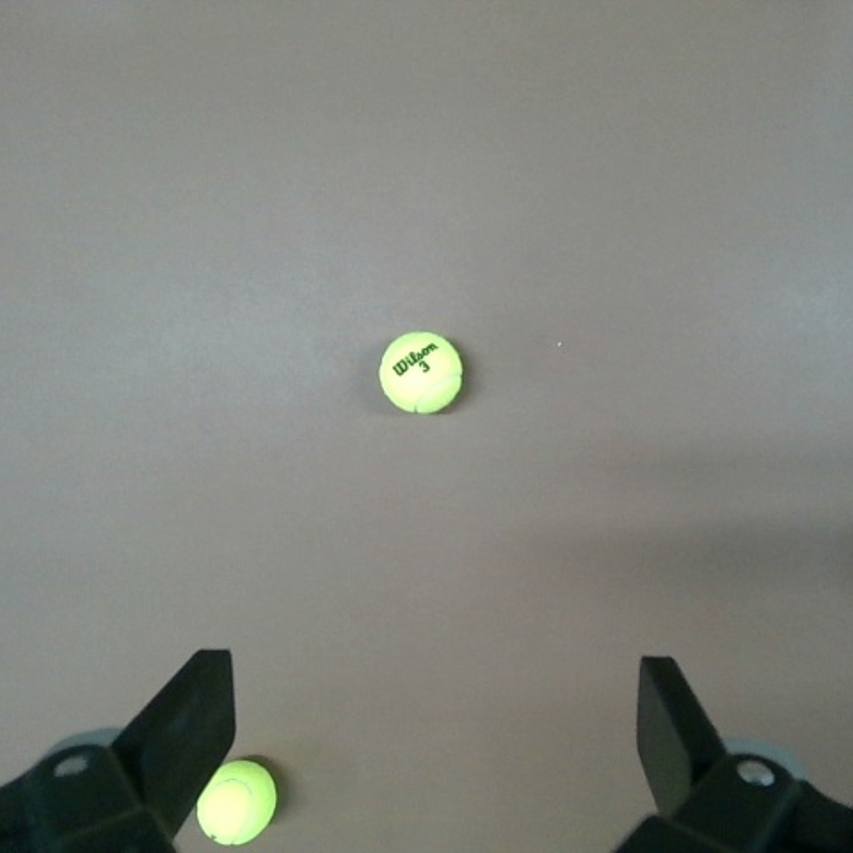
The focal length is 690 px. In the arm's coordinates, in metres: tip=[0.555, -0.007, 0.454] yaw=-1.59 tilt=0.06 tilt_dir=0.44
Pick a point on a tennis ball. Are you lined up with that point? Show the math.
Tennis ball: pixel (422, 365)
Going straight down, the gripper lands at: (484, 487)
Gap right in the picture ≈ -0.047 m
Gap up in the picture ≈ 0.107 m
Picture right, in the arm's axes = (cos(yaw), sin(yaw)) = (cos(-1.59), sin(-1.59)) = (-0.019, -1.000)
Picture up, in the arm's axes = (-sin(yaw), cos(yaw)) = (1.000, -0.019)
Move = gap right × picture right + gap up × picture up = -0.047 × (-0.019, -1.000) + 0.107 × (1.000, -0.019) = (0.108, 0.045) m
Target = tip + move = (0.555, -0.007) + (0.108, 0.045) = (0.663, 0.038) m
Length of the move = √(0.108² + 0.045²) = 0.117 m
Lined up (within 0.02 m)? 0.117 ≥ 0.02, so no
